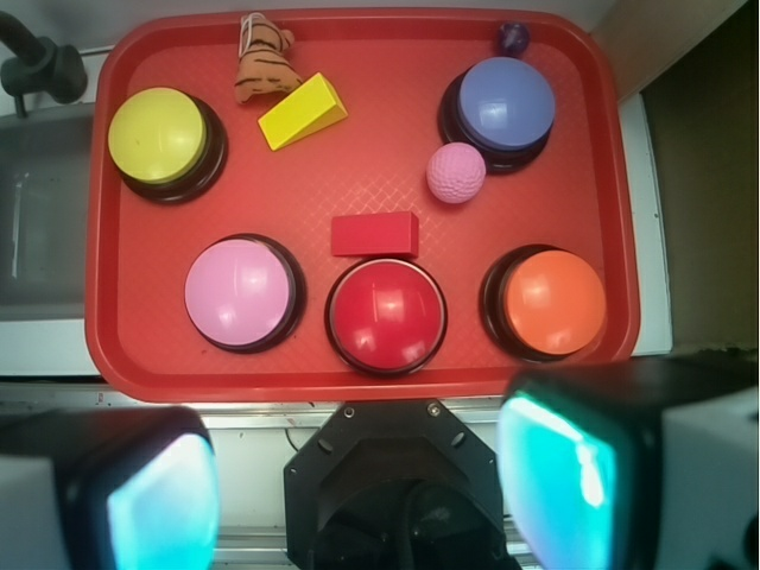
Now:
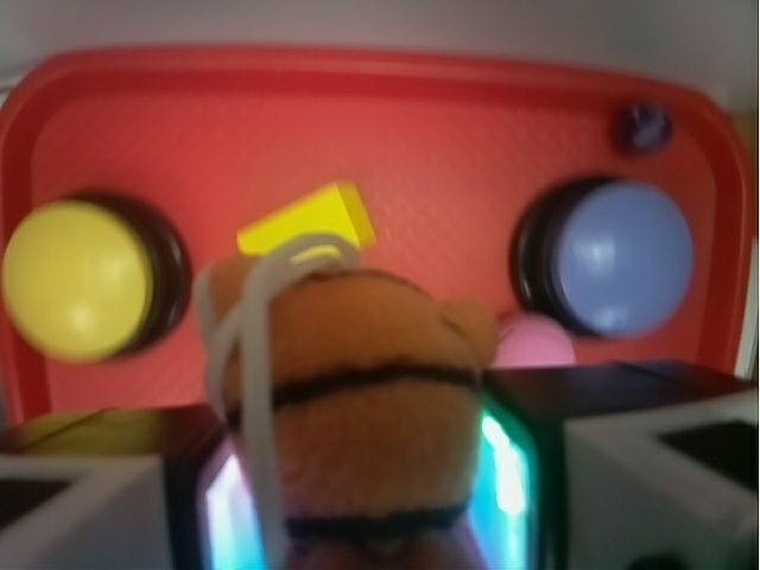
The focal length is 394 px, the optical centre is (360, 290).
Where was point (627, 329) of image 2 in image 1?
[516, 141]
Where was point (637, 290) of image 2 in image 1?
[515, 114]
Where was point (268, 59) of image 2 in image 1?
[278, 18]
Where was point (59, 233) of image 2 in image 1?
[151, 102]
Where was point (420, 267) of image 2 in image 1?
[378, 133]
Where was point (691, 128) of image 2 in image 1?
[551, 41]
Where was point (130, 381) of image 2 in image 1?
[180, 220]
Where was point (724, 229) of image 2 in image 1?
[593, 100]
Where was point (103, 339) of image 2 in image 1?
[170, 166]
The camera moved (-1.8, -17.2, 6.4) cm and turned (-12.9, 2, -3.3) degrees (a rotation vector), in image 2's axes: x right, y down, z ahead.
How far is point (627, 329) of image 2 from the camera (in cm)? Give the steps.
Same point in image 1: (516, 141)
Lens distortion: too large to triangulate
Estimated depth ~ 17.6 cm
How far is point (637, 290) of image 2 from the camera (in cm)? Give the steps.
Same point in image 1: (515, 114)
Lens distortion: too large to triangulate
Estimated depth ~ 17.1 cm
